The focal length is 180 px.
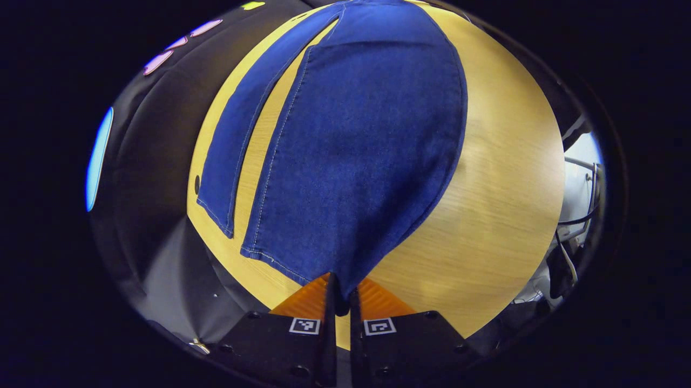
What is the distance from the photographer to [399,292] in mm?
112

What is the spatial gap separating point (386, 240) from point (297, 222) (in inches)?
3.15

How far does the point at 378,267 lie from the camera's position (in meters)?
0.120

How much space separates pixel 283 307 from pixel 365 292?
54 mm

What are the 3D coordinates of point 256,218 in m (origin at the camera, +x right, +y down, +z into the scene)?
(-0.100, 0.028, 0.176)

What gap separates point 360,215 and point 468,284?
0.106 meters

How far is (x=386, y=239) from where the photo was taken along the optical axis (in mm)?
111

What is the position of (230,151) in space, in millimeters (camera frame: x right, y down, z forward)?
(-178, -79, 217)

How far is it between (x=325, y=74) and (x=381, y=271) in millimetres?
215

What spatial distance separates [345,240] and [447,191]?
8.3 cm

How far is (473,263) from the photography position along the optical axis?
89 millimetres

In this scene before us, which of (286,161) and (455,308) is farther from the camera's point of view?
(286,161)

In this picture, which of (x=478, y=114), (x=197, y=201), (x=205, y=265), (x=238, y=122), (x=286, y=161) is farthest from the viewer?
(x=205, y=265)

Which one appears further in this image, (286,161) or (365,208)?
(286,161)

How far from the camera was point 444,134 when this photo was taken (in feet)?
0.303

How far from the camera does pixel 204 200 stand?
0.838ft

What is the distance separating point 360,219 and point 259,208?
0.116 metres

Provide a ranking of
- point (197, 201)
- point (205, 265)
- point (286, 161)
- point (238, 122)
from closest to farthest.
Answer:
point (286, 161), point (238, 122), point (197, 201), point (205, 265)

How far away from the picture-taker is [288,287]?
162mm

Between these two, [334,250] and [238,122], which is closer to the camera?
[334,250]

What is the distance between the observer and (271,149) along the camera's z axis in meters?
0.166

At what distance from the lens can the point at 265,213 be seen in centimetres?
16.8

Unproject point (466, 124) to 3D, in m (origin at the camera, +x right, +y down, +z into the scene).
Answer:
(0.083, -0.057, 0.087)
